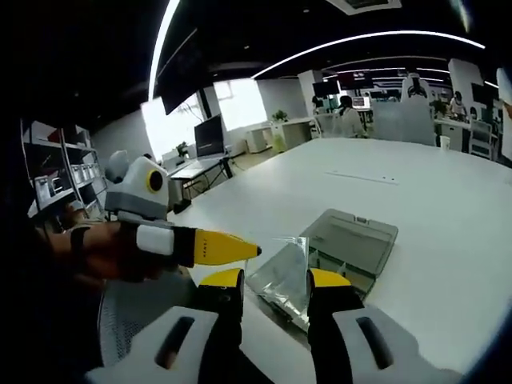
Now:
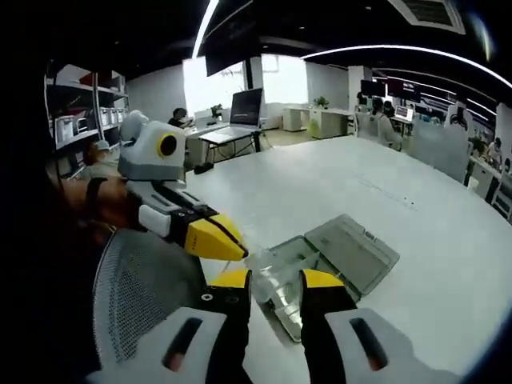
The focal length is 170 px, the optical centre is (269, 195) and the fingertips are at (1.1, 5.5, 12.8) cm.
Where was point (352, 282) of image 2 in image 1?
[360, 268]
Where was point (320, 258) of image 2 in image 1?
[320, 256]
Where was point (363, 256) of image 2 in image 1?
[361, 241]
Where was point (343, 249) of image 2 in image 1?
[339, 240]
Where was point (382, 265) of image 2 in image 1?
[383, 243]
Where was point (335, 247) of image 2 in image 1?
[331, 241]
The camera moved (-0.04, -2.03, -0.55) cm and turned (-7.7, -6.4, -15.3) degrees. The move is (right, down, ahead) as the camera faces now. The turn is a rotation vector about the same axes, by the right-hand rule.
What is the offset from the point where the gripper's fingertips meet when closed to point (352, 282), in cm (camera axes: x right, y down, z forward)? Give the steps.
Match in image 1: (360, 268)
Lens distortion: too large to triangulate
Depth by eye: about 21.1 cm
Right of the camera: about 12.7 cm
Down from the camera: about 13.3 cm
From the fingertips = (right, down, depth) - fingertips = (12.7, 13.3, 21.1) - (1.1, 5.5, 12.8) = (11.6, 7.8, 8.3) cm
Between the fingers? no
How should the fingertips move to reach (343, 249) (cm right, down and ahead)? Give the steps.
Match in image 1: (339, 240)
Lens distortion: small
Without the rotation = (339, 240) rotated by (7.7, 6.4, 15.3) degrees = (347, 238)
Shift in y = 238 - 249 = -11 px
Pixels from centre = 238 - 195 = 43 px
Depth = (focal length * move down - pixels from centre * move ahead) / shift = (170 * (-2.03) - 43 * (-0.55)) / (-11) = (-345.1 - (-23.65)) / (-11) = -321.45 / (-11) = 29.2 cm
Right of the camera: about 14.3 cm
Down from the camera: about 10.3 cm
From the fingertips = (right, down, depth) - fingertips = (14.3, 10.3, 29.2) - (1.1, 5.5, 12.8) = (13.2, 4.8, 16.4) cm
Between the fingers? no
